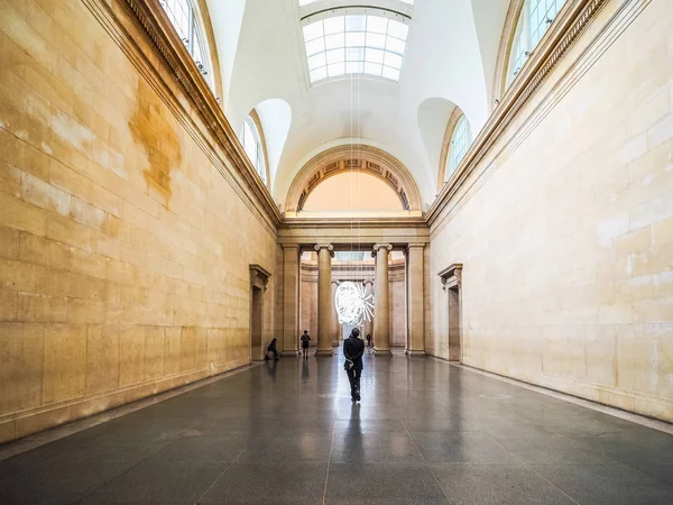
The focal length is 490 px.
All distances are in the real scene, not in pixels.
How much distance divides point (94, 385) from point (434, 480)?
4.67 meters

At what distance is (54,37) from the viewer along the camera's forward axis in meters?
5.62

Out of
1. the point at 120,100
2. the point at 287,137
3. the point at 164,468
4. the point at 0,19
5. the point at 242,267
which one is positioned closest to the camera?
the point at 164,468

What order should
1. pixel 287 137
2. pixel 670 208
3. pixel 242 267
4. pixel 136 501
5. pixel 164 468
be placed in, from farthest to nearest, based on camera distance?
1. pixel 287 137
2. pixel 242 267
3. pixel 670 208
4. pixel 164 468
5. pixel 136 501

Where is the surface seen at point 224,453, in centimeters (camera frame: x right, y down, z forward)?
(-102, 184, 444)

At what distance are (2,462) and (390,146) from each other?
815 inches

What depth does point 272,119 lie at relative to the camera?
18781 mm

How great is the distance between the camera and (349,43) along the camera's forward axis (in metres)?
17.1

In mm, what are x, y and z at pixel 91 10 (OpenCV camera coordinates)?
(-3217, -3173, 6395)

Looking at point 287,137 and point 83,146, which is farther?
point 287,137

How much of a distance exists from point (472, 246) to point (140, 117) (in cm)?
1023

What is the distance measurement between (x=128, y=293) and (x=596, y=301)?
710cm

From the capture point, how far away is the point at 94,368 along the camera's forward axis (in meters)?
6.30

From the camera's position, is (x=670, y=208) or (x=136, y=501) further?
(x=670, y=208)

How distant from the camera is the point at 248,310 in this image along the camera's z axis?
15695 mm

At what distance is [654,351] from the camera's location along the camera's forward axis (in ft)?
19.9

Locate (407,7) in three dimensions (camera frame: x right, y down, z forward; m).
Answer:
(2.13, -7.32, 14.55)

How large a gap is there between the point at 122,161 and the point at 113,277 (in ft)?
5.70

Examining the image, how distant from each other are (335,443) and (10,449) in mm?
2995

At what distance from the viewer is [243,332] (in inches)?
590

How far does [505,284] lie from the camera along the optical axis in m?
11.7

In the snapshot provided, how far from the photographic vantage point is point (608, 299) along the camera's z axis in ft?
23.4
